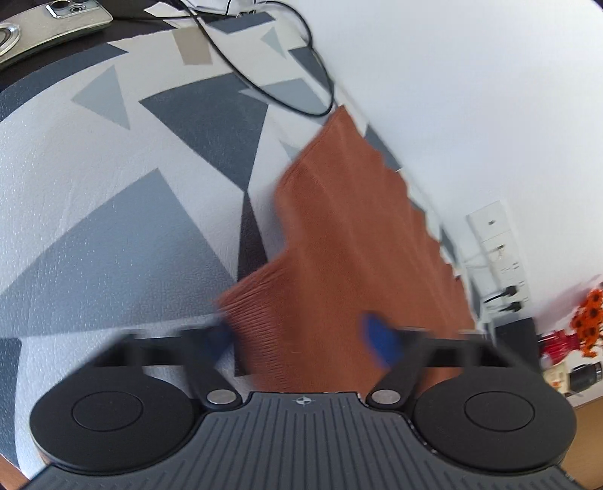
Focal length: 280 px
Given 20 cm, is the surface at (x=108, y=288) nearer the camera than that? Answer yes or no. yes
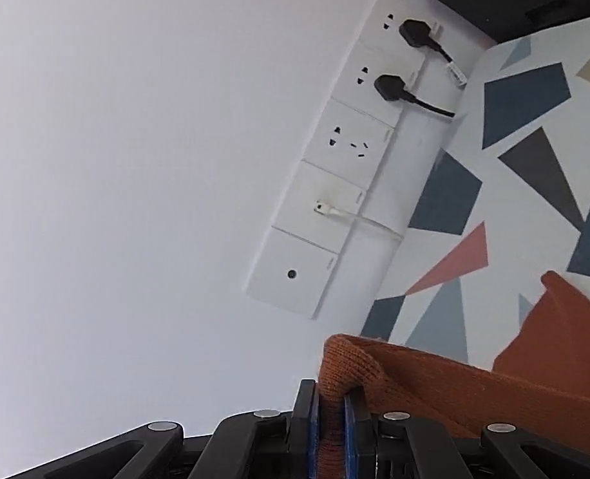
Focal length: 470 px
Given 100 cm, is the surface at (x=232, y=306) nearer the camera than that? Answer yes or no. yes
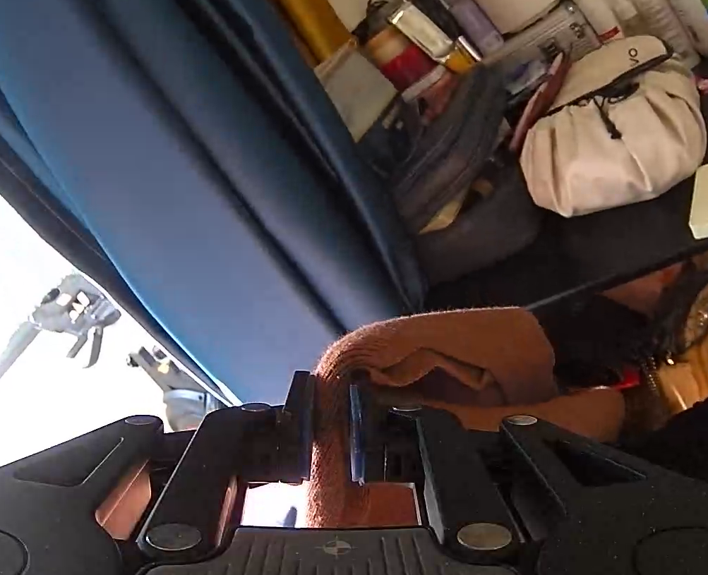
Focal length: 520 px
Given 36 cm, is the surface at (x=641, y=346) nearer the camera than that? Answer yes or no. no
